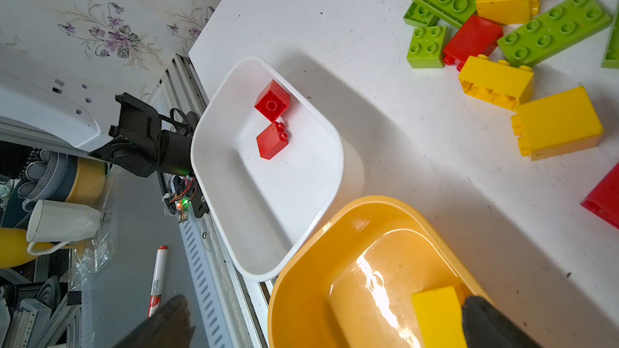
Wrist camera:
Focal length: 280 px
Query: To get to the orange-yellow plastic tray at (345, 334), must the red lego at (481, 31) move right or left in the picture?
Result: left
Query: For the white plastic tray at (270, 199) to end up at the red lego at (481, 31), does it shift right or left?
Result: right
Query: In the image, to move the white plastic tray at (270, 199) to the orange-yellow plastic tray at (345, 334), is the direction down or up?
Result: down
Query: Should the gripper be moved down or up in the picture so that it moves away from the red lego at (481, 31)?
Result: down
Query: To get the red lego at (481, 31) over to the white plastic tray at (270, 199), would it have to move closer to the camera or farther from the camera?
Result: farther
